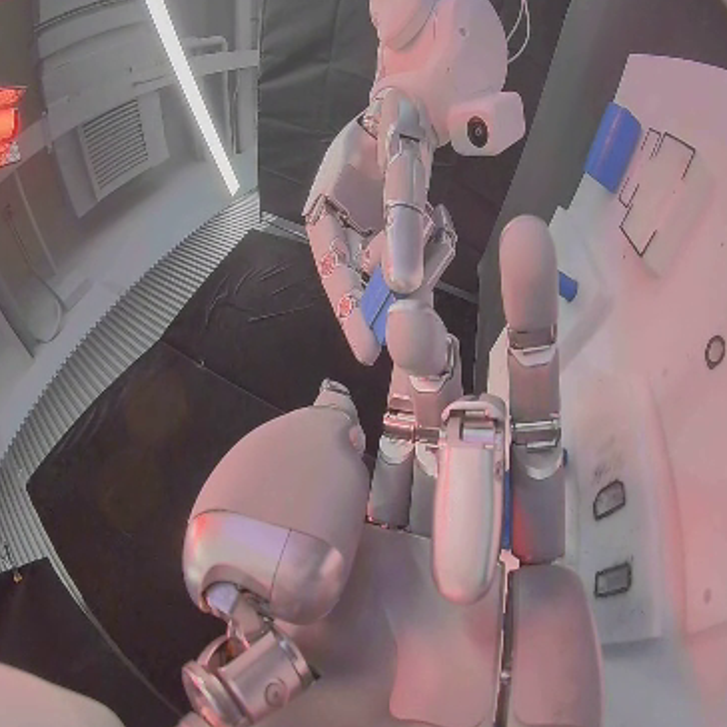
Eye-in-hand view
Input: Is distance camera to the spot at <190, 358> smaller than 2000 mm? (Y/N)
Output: Y
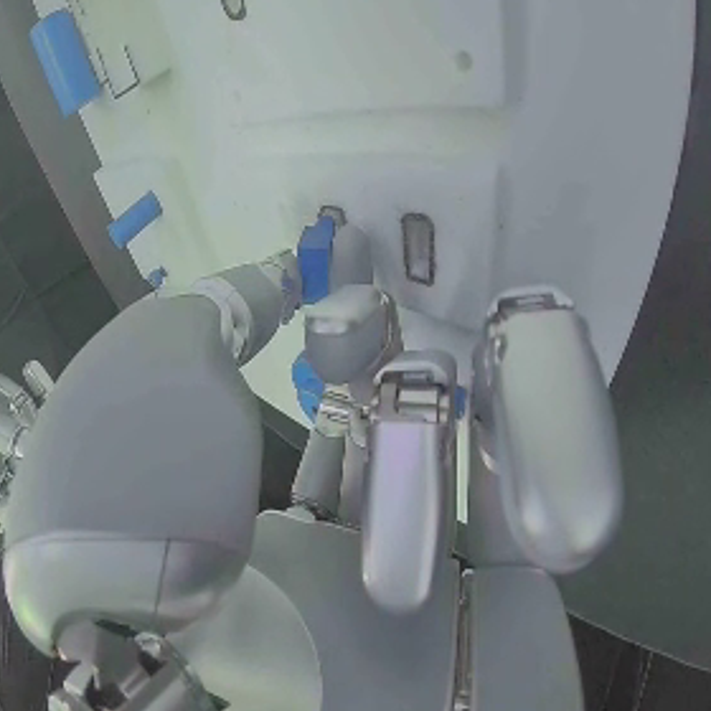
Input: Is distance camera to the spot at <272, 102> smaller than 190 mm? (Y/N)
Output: Y
